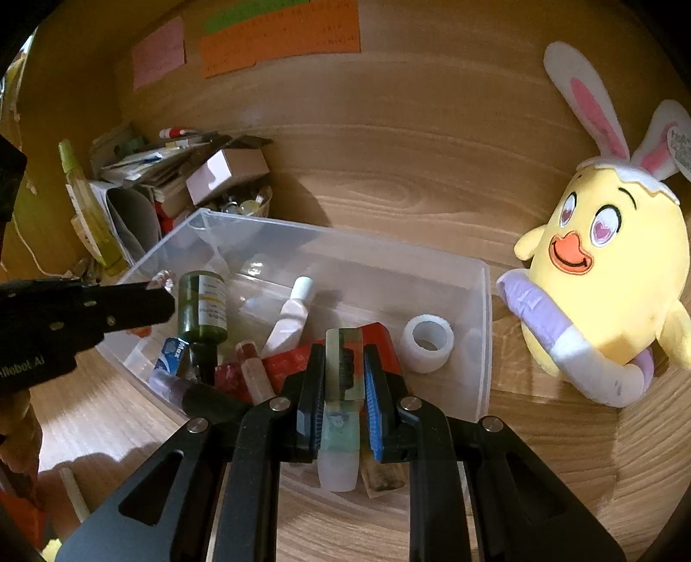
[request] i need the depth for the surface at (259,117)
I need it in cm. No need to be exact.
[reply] 25cm
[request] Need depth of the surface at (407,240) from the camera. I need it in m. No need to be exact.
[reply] 0.30m
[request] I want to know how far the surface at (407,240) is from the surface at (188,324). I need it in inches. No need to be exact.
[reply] 9in
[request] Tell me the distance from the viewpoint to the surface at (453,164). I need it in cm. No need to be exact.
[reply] 22cm
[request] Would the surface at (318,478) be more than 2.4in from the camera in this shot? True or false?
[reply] true
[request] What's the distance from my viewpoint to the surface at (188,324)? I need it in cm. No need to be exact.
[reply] 17cm
